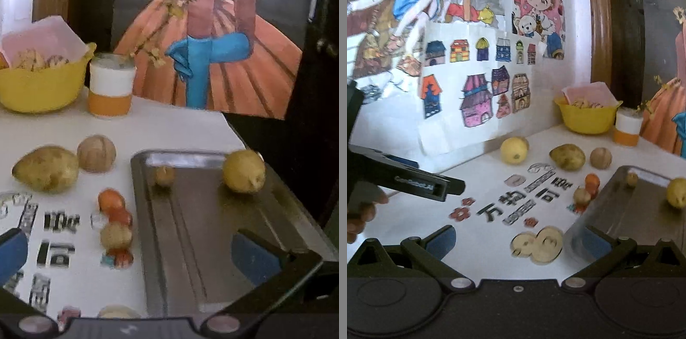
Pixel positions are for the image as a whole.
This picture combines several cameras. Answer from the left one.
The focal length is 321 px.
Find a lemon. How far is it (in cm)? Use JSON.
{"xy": [243, 170], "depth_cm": 36.6}
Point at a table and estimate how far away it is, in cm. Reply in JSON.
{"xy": [170, 127], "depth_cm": 57.4}
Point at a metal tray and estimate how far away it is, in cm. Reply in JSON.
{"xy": [170, 269], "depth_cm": 27.4}
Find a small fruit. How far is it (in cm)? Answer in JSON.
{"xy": [164, 176], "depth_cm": 38.5}
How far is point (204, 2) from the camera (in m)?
0.811
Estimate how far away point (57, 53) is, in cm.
55.2
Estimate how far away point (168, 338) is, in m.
0.054
